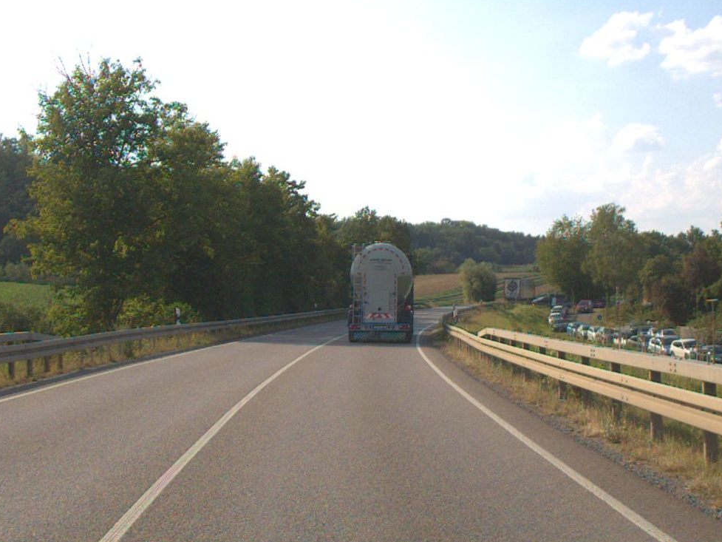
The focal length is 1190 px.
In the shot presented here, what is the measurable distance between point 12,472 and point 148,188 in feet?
145

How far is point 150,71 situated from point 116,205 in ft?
21.4

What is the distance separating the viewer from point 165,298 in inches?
2422

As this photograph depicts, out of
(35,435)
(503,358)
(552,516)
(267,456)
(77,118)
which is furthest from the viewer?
(77,118)

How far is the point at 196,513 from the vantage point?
27.2 feet

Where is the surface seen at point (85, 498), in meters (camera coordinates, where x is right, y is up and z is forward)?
(-2.08, -1.64, 8.91)

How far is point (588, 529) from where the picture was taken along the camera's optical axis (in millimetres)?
7959

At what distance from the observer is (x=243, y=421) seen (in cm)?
1484

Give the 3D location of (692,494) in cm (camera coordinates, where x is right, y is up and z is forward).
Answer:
(271, -173, 976)

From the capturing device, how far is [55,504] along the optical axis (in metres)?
8.66

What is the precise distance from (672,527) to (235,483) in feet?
11.7

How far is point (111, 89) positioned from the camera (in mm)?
55413

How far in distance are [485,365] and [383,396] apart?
9.18 m

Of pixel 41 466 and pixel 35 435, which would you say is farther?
pixel 35 435

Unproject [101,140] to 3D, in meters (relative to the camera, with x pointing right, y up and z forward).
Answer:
(-11.98, 5.76, 55.02)

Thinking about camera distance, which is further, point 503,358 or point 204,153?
point 204,153

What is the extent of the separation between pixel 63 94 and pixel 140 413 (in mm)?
43732

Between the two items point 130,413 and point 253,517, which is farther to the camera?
point 130,413

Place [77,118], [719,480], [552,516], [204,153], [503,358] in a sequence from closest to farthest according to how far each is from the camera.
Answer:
1. [552,516]
2. [719,480]
3. [503,358]
4. [77,118]
5. [204,153]

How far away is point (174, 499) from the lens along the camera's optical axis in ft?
29.1

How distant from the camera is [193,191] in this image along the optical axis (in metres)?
54.5

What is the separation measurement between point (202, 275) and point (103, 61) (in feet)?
41.5

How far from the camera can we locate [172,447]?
39.5 ft
